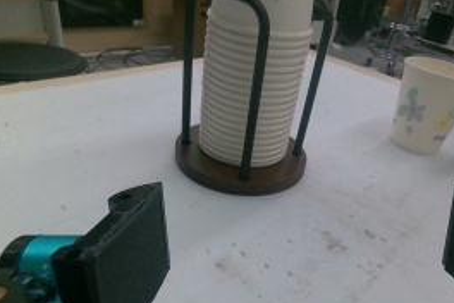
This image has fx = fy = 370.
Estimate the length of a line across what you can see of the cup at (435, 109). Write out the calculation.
Physical span ≈ 9.7 cm
Endpoints: (427, 154), (445, 63)
Span in pixels = sqrt((445 - 427)^2 + (154 - 63)^2) = 93 px
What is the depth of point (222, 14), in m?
0.236
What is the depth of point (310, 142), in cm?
36.9
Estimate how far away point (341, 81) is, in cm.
55.6
